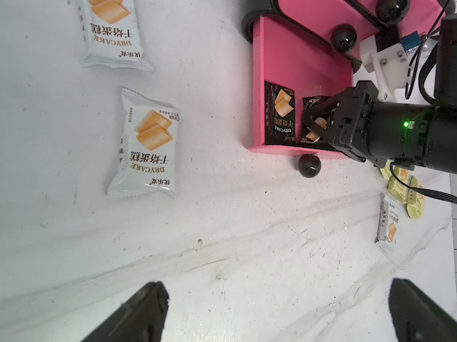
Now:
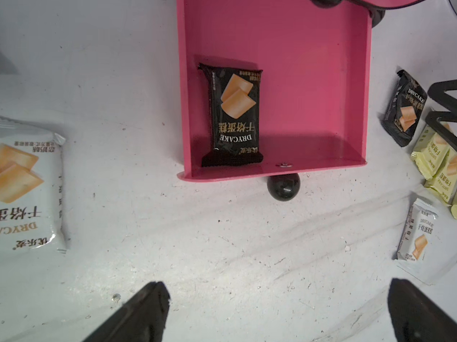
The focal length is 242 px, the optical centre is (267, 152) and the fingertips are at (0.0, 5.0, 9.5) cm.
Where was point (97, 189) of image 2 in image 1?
[193, 155]
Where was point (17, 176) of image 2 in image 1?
[158, 133]
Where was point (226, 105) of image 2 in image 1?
[277, 107]
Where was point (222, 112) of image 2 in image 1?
[275, 111]
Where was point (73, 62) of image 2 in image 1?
[186, 70]
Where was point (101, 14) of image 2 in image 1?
[203, 45]
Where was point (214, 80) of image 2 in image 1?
[272, 90]
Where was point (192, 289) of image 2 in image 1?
[249, 243]
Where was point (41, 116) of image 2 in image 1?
[165, 100]
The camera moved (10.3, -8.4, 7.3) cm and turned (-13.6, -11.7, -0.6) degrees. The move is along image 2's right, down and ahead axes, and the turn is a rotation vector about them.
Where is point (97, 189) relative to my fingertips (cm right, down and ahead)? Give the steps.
Match in image 1: (193, 155)
Lens distortion: small
With the camera's turn undone = (193, 155) rotated by (13.6, 11.7, 0.6) degrees = (244, 97)
Shift in x = 244 - 97 = 147 px
Pixels from centre = 244 - 267 = -23 px
Depth = (focal length · move right - pixels from centre · move ahead) / shift = (242 · 10.3 - (-23) · 7.3) / 147 = (2492.6 - (-167.9)) / 147 = 2660.5 / 147 = 18.1 cm
Right of the camera ≈ -12.8 cm
Down from the camera ≈ 2.6 cm
Offset = (right, down, depth) - fingertips = (-12.8, 2.6, 18.1) - (0.0, 5.0, 9.5) = (-12.8, -2.4, 8.6) cm
Would the fingertips close on that exact spot? no
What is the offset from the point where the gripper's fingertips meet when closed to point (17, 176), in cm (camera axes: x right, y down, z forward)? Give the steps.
Match in image 1: (158, 133)
Lens distortion: small
With the camera's turn undone = (158, 133) rotated by (13.6, 11.7, 0.6) degrees = (210, 75)
Shift in x = 210 - 17 = 193 px
Pixels from centre = 210 - 267 = -57 px
Depth = (focal length · move right - pixels from centre · move ahead) / shift = (242 · 10.3 - (-57) · 7.3) / 193 = (2492.6 - (-416.1)) / 193 = 2908.7 / 193 = 15.1 cm
Right of the camera = (x - centre x) · depth / focal length = (17 - 267) · 15.1 / 242 = -15.6 cm
Down from the camera = (y - centre y) · depth / focal length = (176 - 152) · 15.1 / 242 = 1.5 cm
Offset = (right, down, depth) - fingertips = (-15.6, 1.5, 15.1) - (0.0, 5.0, 9.5) = (-15.6, -3.5, 5.6) cm
Would the fingertips close on that exact spot? no
